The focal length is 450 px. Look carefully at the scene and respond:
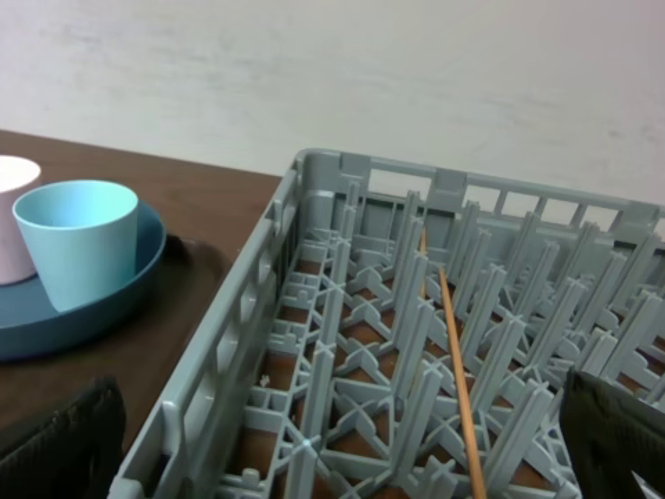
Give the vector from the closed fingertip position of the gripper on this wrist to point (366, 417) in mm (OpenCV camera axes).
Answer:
(20, 65, 172)

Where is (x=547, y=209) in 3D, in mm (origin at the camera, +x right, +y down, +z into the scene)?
(283, -52, 589)

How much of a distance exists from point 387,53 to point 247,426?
0.437 meters

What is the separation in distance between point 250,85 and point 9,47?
1.064 feet

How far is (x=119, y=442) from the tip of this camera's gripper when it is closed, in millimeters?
45

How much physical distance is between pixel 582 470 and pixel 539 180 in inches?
21.58

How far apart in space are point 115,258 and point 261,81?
0.338 meters

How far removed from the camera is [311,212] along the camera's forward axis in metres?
0.452

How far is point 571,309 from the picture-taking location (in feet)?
1.070

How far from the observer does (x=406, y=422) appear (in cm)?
23.3

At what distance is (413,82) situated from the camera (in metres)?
0.537

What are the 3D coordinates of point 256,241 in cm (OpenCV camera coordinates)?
(-4.6, -0.5, 27.6)

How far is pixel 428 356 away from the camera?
0.327m

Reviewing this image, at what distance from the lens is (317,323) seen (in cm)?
35.0

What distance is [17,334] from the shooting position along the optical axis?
0.261 metres

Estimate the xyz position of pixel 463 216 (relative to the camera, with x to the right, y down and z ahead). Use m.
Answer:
(0.124, -0.031, 0.427)

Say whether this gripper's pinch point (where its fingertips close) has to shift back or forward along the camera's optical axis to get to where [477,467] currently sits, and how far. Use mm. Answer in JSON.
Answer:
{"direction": "forward", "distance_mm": 152}

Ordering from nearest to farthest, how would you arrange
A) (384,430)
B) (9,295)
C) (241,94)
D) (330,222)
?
(384,430) → (9,295) → (330,222) → (241,94)

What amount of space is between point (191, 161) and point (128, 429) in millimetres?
433

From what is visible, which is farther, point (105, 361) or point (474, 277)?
point (474, 277)

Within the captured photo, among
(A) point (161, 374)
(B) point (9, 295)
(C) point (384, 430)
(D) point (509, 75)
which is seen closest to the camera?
(C) point (384, 430)

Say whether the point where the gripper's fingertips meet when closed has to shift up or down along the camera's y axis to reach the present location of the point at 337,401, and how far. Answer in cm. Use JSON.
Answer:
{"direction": "down", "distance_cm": 6.1}

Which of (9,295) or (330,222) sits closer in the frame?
(9,295)

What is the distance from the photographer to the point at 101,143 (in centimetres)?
62.8

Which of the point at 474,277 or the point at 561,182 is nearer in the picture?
the point at 474,277

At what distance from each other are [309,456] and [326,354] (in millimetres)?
55

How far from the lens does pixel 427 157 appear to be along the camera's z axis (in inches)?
22.78
